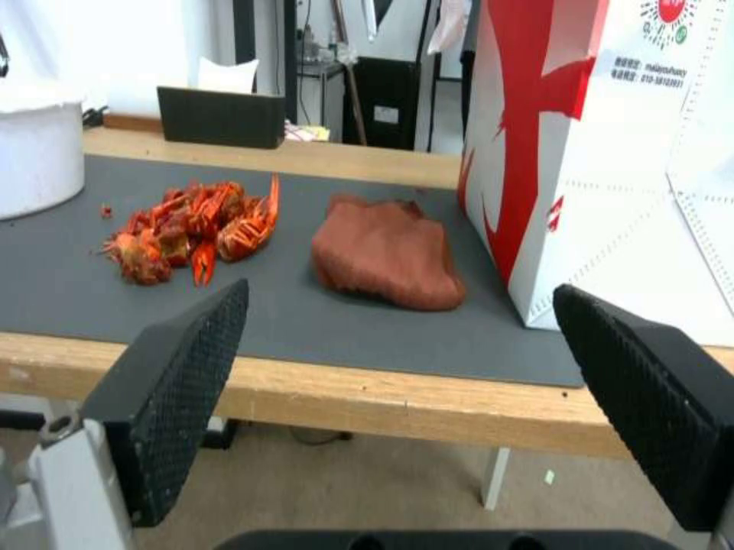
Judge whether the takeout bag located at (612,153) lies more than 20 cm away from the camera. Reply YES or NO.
YES
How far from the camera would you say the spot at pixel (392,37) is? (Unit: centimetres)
about 259.7 cm
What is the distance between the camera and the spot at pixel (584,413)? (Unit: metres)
about 0.255 m
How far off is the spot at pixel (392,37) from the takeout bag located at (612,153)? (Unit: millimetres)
about 2599 mm
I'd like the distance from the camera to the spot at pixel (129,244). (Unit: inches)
about 13.3 in
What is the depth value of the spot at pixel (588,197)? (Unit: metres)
about 0.292 m
